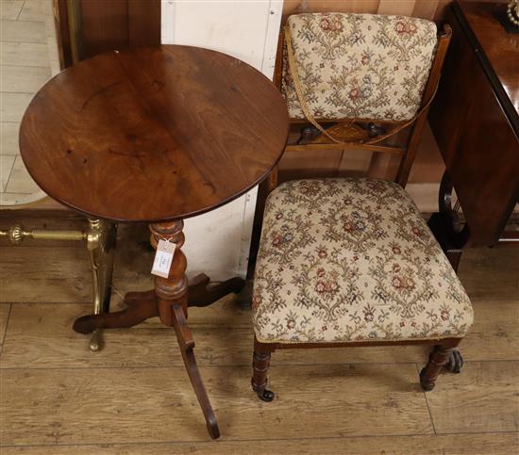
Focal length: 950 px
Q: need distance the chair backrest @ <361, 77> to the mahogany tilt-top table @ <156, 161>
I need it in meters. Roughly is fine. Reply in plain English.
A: Best guess: 0.6 m.
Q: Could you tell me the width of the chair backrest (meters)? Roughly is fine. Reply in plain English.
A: Probably around 0.4 m.
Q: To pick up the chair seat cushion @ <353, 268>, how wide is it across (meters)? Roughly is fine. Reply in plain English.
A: Approximately 0.5 m.
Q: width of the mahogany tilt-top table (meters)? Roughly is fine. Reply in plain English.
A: 0.6 m
